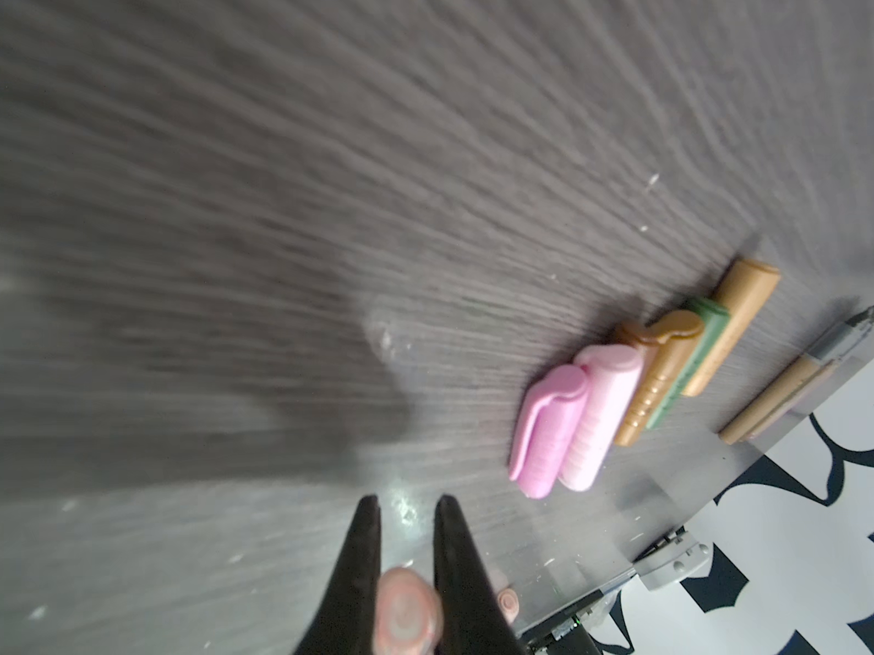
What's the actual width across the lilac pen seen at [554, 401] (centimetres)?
~1.7cm
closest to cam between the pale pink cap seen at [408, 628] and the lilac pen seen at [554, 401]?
the pale pink cap
